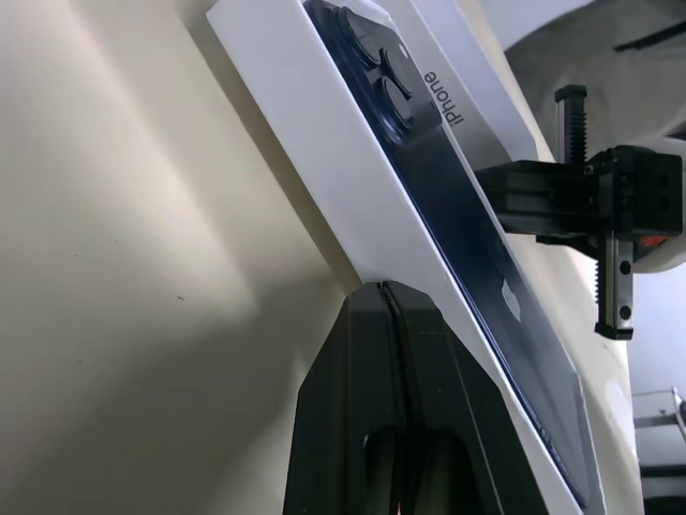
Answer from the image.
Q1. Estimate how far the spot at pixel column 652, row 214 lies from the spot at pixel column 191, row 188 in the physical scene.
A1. 0.181 m

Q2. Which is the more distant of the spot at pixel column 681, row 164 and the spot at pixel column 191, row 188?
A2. the spot at pixel column 681, row 164

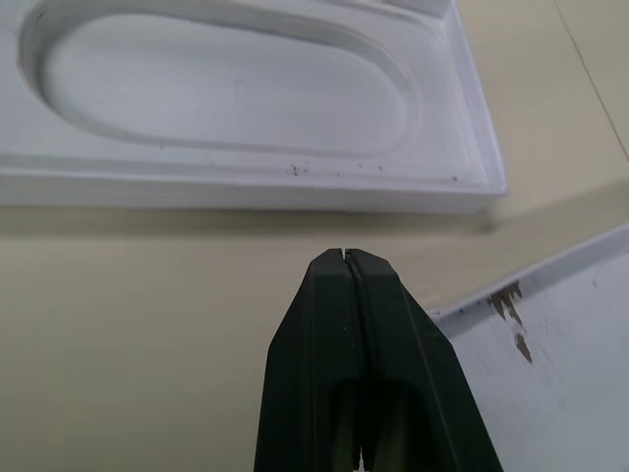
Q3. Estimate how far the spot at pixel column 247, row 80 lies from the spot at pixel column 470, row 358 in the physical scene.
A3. 0.126 m

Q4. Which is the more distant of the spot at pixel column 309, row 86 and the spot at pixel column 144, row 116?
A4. the spot at pixel column 309, row 86

